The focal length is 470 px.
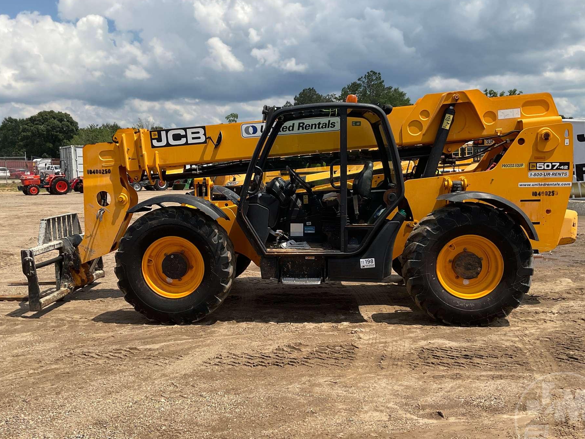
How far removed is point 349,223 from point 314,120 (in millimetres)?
1219

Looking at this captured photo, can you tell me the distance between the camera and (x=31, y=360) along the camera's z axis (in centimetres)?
423

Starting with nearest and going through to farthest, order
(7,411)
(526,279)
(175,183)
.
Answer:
(7,411) < (526,279) < (175,183)

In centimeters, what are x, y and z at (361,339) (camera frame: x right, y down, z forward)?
(68, 118, 465)

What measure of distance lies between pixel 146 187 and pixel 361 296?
10.4ft

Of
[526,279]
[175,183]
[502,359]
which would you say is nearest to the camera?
[502,359]

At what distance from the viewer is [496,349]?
14.3 feet

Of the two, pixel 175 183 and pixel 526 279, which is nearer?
pixel 526 279

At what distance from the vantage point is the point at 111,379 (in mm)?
3810

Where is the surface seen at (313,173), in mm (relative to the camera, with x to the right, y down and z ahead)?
(242, -542, 5623)

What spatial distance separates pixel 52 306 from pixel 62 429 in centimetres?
322

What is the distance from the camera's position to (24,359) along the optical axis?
13.9ft

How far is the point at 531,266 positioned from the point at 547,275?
3069 mm

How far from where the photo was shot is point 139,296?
5.16 m

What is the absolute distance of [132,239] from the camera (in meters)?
5.17

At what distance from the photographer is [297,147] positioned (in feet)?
17.9

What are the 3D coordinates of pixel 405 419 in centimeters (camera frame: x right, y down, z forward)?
(76, 134, 317)

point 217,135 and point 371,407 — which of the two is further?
point 217,135

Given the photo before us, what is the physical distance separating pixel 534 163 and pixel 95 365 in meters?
4.79

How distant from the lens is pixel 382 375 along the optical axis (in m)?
3.85

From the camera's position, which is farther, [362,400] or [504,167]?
[504,167]

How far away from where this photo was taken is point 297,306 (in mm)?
5826

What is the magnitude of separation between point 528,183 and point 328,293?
110 inches
